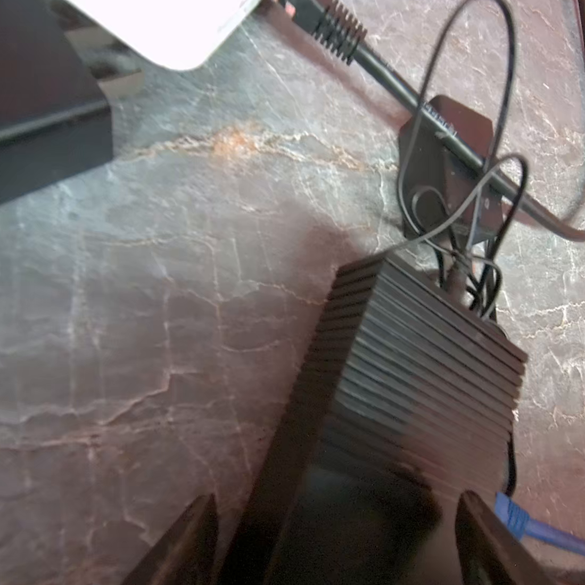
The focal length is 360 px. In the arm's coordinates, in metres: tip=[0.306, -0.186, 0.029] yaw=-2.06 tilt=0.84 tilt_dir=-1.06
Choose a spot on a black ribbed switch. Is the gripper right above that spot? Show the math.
Black ribbed switch: pixel (427, 368)
Spot straight below the gripper: (333, 517)
Gap right in the image ≈ 0.023 m
Gap up in the image ≈ 0.036 m
Image right, in the arm's axes = (cos(yaw), sin(yaw)) = (cos(-2.06), sin(-2.06)) = (-0.470, -0.883)
Image up, in the arm's axes = (-sin(yaw), cos(yaw)) = (0.883, -0.470)
Move = gap right × image right + gap up × image up = 0.023 × (-0.470, -0.883) + 0.036 × (0.883, -0.470) = (0.021, -0.037) m
Target = tip + move = (0.306, -0.186) + (0.021, -0.037) = (0.327, -0.223) m
Length of the move = √(0.021² + (-0.037)²) = 0.043 m
Lined up (within 0.02 m)? 0.043 ≥ 0.02, so no
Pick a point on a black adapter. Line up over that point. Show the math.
Black adapter: pixel (446, 157)
Spot straight below the gripper: (333, 517)
Gap right in the image ≈ 0.049 m
Gap up in the image ≈ 0.114 m
Image right, in the arm's axes = (cos(yaw), sin(yaw)) = (cos(-2.06), sin(-2.06)) = (-0.470, -0.883)
Image up, in the arm's axes = (-sin(yaw), cos(yaw)) = (0.883, -0.470)
Move = gap right × image right + gap up × image up = 0.049 × (-0.470, -0.883) + 0.114 × (0.883, -0.470) = (0.078, -0.097) m
Target = tip + move = (0.306, -0.186) + (0.078, -0.097) = (0.384, -0.283) m
Length of the move = √(0.078² + (-0.097)²) = 0.124 m
Already lined up (within 0.02 m)? 0.124 ≥ 0.02, so no
